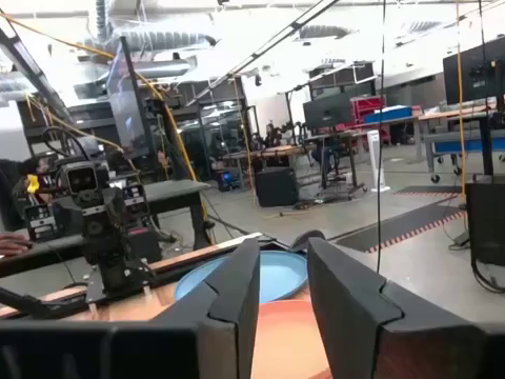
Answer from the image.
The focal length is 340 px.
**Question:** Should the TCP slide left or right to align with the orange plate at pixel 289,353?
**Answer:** Right.

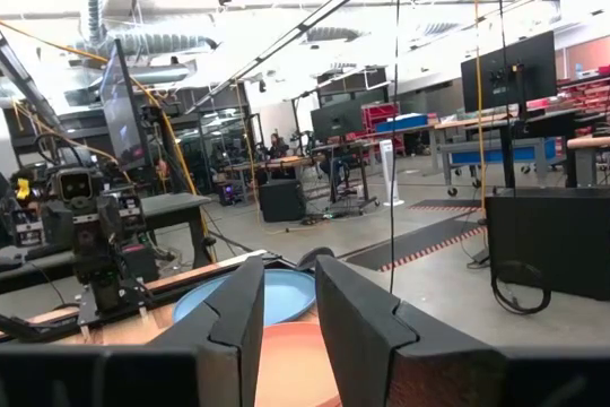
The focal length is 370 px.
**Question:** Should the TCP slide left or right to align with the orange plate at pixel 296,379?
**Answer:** Right.

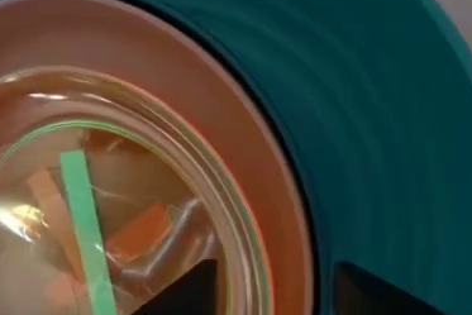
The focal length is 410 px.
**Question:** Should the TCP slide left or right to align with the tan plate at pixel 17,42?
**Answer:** Left.

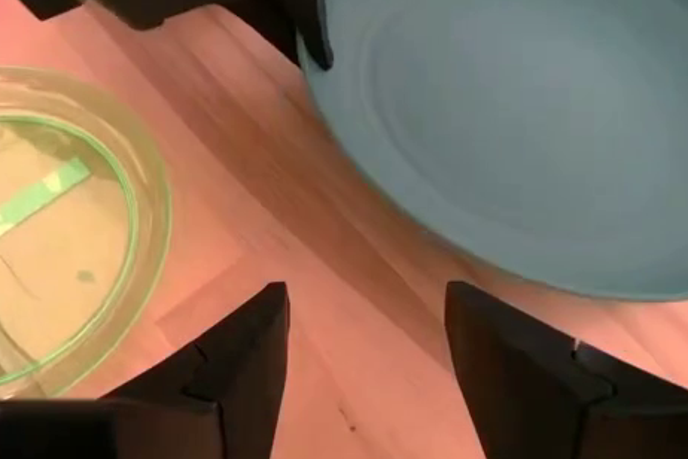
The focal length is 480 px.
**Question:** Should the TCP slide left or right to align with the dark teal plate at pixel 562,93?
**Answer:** Right.

